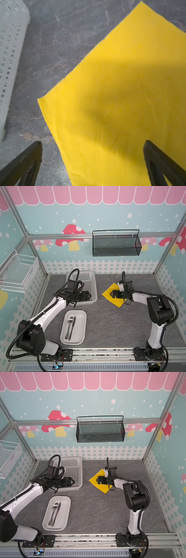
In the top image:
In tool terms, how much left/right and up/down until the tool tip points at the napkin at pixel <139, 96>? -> 54 millimeters to the right and 28 millimeters up
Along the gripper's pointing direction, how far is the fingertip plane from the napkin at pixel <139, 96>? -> 38 millimeters
